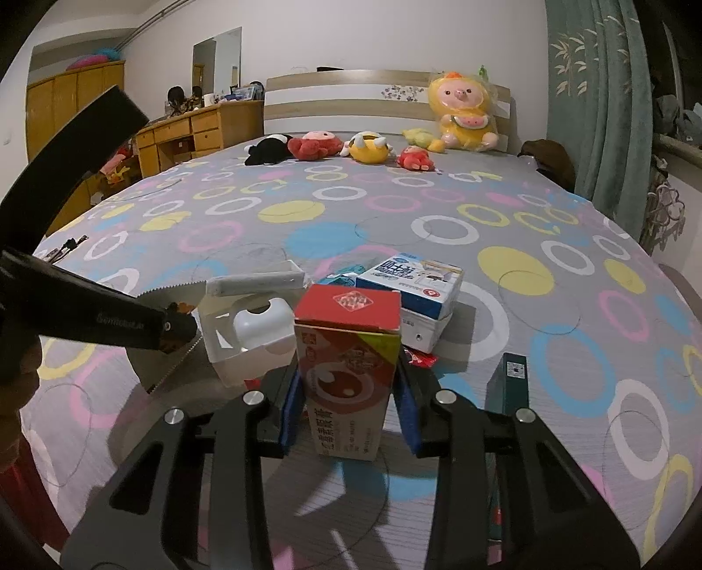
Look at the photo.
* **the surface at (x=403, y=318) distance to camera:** 172 mm.
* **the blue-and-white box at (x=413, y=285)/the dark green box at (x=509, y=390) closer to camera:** The dark green box.
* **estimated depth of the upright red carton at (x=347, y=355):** 80 mm.
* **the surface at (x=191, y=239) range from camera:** 349 mm.
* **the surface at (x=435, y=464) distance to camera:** 120 mm.
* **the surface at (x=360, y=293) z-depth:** 88 mm.
